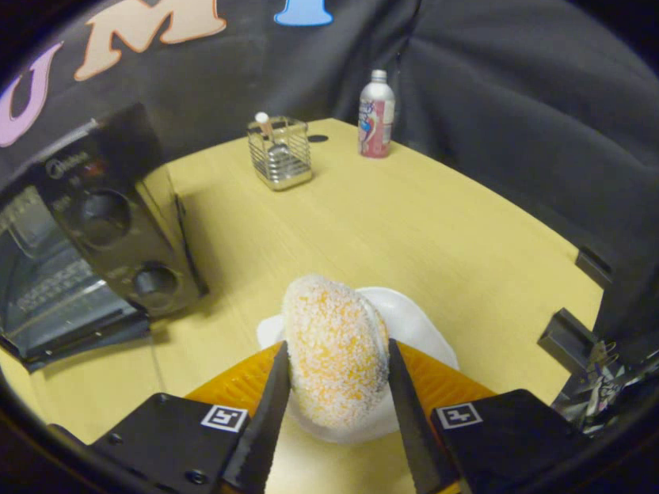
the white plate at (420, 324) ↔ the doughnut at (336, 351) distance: 4.4 inches
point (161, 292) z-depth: 6.3 inches
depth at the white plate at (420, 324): 7.8 inches
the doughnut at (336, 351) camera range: 4.5 inches
